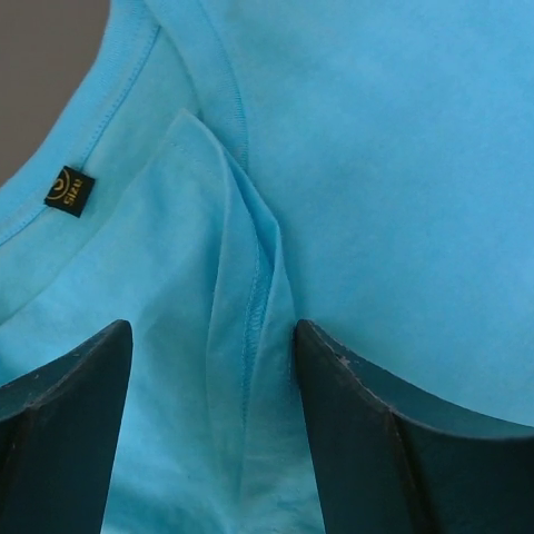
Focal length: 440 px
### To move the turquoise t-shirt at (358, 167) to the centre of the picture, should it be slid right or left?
left

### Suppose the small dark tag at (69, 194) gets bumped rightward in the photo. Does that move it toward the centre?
yes

